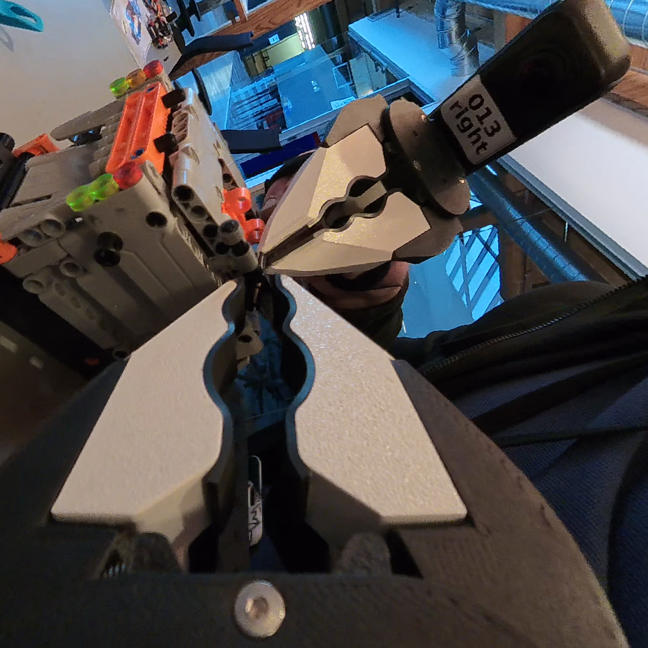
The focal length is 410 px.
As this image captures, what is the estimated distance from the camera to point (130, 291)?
0.433 ft

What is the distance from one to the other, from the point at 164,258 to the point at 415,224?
0.14m

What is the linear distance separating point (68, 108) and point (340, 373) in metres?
0.28

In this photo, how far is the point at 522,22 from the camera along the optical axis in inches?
143.32

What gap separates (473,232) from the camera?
5.09 meters

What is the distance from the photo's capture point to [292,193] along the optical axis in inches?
6.77

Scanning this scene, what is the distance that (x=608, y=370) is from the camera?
1.021 feet

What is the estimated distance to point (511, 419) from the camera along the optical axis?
12.31 inches

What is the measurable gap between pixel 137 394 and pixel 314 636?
2.13 inches

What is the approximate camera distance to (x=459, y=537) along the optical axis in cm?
6.5

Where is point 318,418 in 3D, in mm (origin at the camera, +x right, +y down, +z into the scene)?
(-2, 18, 80)

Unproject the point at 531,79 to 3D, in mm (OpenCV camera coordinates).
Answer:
(93, -114, 209)

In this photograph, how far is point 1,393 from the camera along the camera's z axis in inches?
5.61

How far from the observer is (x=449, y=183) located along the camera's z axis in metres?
0.24

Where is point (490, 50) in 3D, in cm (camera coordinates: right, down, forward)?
(158.2, -271.4, 440.2)

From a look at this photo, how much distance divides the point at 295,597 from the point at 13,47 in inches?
12.08
